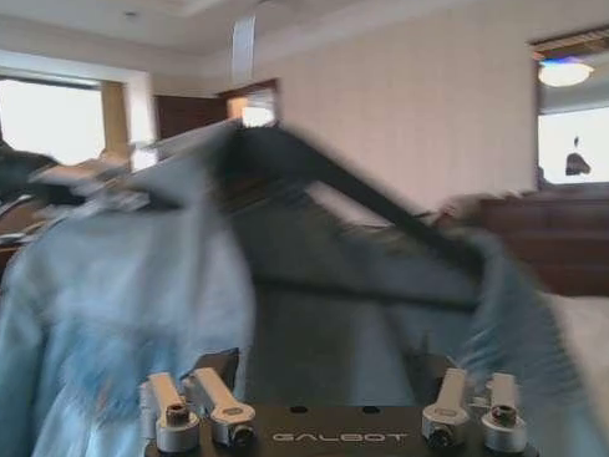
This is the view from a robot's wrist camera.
(1) Is the surface at column 69, row 115 nearer to the point the photo was taken from than the surface at column 552, row 213?
Solution: No
(2) Is the surface at column 240, row 96 nearer to the point the photo was taken from than the surface at column 600, row 80?
Solution: No
(3) Is the surface at column 567, row 199 nearer to the point the photo was taken from than the surface at column 184, row 72?
Solution: Yes
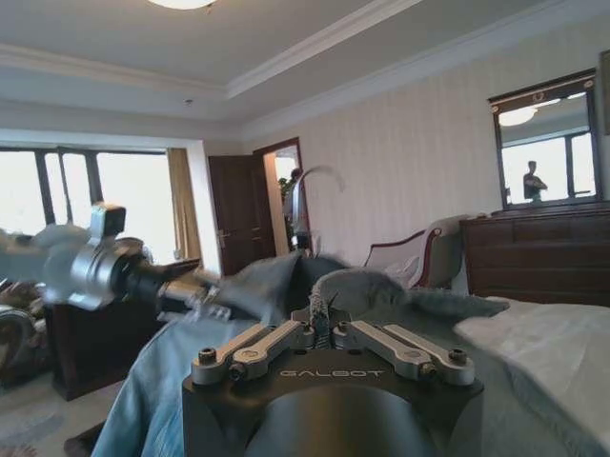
(4) Is the surface at column 546, row 89 nearer to the point the photo was taken from than the surface at column 176, row 129?
Solution: Yes
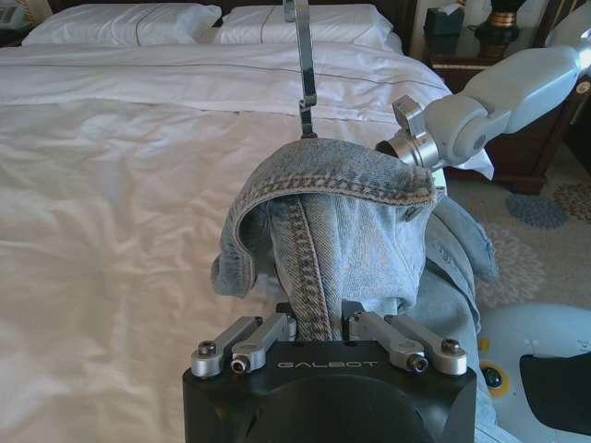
(5) Is the surface at column 524, row 339 nearer to the point the photo was taken from than the surface at column 160, row 425?
Solution: No
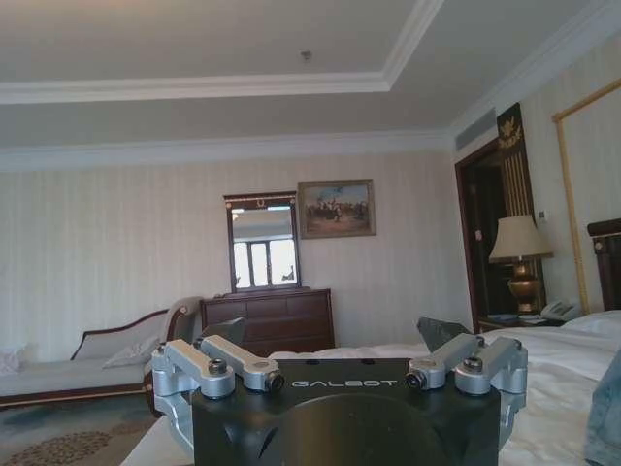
(6) Is the surface at column 52, row 106 nearer to the point the photo was taken from than the surface at column 324, row 258?
Solution: Yes
